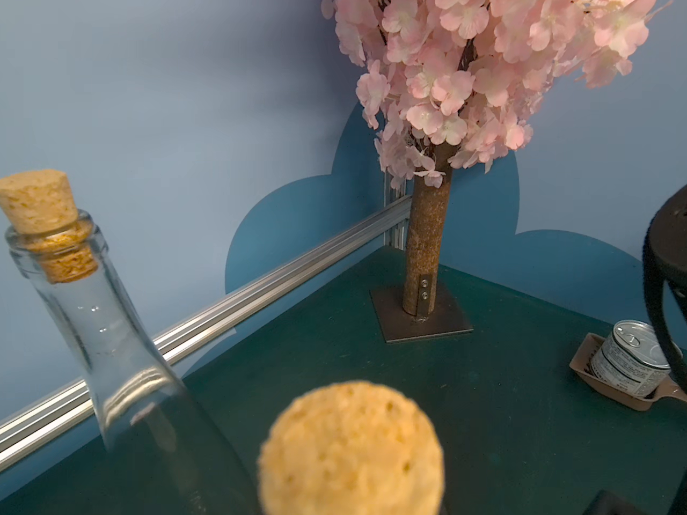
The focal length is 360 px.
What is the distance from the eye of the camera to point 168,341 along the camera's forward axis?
459mm

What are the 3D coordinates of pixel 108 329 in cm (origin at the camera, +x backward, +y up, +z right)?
(-15.6, -2.9, -9.9)

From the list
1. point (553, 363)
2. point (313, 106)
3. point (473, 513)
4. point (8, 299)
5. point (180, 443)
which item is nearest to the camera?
point (180, 443)

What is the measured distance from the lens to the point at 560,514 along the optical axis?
331mm

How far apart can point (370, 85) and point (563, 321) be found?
456 millimetres

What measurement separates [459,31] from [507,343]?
1.308 ft

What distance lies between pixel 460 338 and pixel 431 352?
5.7cm

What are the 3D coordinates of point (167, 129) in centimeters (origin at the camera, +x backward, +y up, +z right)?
(-43.1, 13.4, -19.8)

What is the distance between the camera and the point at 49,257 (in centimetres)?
13.8

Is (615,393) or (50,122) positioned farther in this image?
(615,393)

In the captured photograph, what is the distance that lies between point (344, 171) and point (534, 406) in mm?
469

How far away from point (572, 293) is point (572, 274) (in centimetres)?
3.6

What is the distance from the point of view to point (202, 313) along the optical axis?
0.495m

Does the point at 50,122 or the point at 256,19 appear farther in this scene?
the point at 256,19

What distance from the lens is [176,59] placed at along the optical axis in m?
0.419

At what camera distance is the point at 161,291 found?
1.560ft

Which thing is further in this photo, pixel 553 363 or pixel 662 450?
pixel 553 363

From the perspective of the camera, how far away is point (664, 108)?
48.5cm

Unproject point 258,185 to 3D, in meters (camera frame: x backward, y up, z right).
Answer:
(-0.542, 0.095, -0.122)

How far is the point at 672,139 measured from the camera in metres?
0.489

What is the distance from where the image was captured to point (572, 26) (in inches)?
11.49

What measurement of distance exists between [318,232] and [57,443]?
1.463 feet

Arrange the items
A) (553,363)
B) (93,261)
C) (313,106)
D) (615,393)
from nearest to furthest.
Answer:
(93,261), (615,393), (553,363), (313,106)
